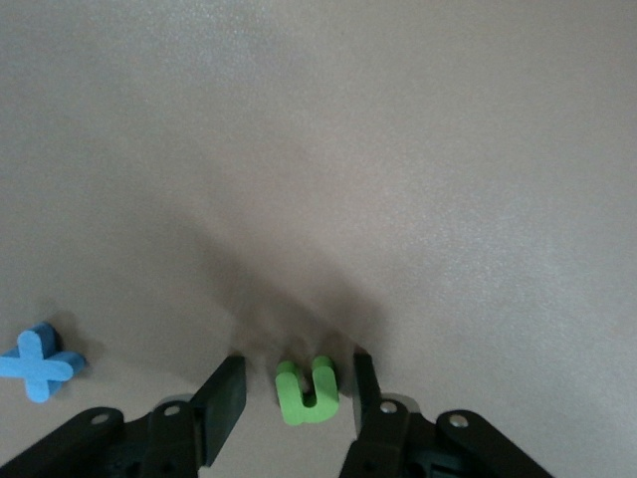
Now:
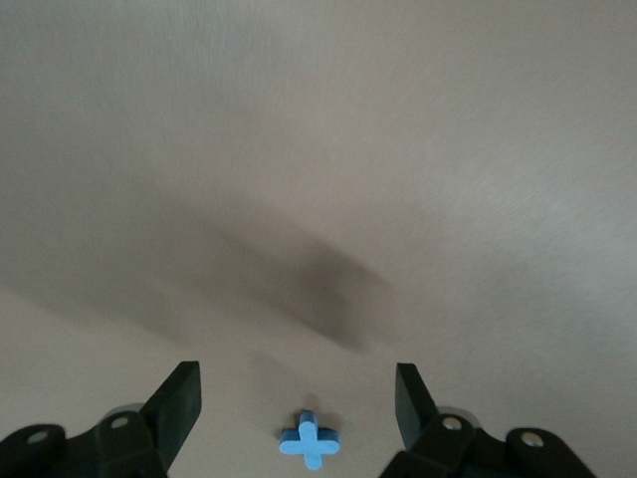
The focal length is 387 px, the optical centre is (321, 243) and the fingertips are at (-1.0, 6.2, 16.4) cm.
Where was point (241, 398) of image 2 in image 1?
out of view
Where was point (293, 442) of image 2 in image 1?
[9, 360]
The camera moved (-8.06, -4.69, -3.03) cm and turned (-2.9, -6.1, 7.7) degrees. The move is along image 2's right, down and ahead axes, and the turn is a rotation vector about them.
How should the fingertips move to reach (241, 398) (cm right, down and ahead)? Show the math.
Same point in image 1: out of view, so can't triangulate
Estimated depth ≈ 19.1 cm
Right of the camera = (x - centre x) × depth / focal length = (241 - 321) × 19.1 / 387 = -3.9 cm
Down from the camera = (y - centre y) × depth / focal length = (398 - 243) × 19.1 / 387 = 7.6 cm
From the fingertips = (right, down, depth) - fingertips = (-3.9, 7.6, 19.1) - (-1.0, 6.2, 16.4) = (-2.9, 1.4, 2.7) cm
Between the fingers? no
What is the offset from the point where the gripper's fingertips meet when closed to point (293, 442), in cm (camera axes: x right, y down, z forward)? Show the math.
Same point in image 1: (9, 360)
Lens distortion: small
Without the rotation = (9, 360) rotated by (2.9, 6.1, -7.7) degrees = (91, 366)
Parallax in x = 91 - 293 = -202 px
Pixels from centre = 91 - 321 = -230 px
Depth = (focal length × move right - pixels from centre × move ahead) / parallax = (387 × (-8.06) - (-230) × (-3.03)) / (-202) = (-3119.22 - 696.9) / (-202) = -3816.12 / (-202) = 18.9 cm
Right of the camera = (x - centre x) × depth / focal length = (293 - 321) × 18.9 / 387 = -1.4 cm
Down from the camera = (y - centre y) × depth / focal length = (442 - 243) × 18.9 / 387 = 9.7 cm
From the fingertips = (right, down, depth) - fingertips = (-1.4, 9.7, 18.9) - (-1.0, 6.2, 16.4) = (-0.4, 3.5, 2.5) cm
Between the fingers? no
